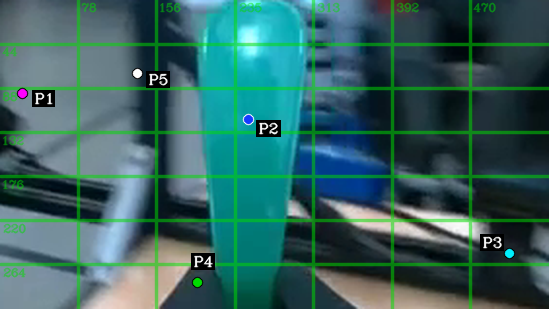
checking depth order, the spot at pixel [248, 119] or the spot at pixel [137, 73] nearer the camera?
the spot at pixel [248, 119]
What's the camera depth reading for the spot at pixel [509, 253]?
around 61.5 cm
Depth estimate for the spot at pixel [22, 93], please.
around 381.9 cm
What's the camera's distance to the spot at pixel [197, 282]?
around 9.2 cm
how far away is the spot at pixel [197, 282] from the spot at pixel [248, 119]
around 2.7 cm
